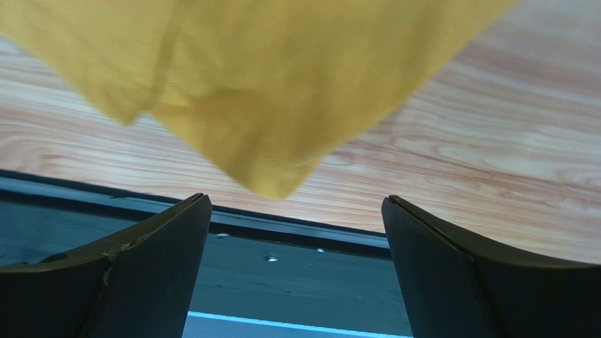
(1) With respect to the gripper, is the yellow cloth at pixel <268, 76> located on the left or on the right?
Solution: Left!
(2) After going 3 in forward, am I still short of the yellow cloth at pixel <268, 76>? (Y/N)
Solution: N
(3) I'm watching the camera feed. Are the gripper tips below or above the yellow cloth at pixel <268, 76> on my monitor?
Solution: Below
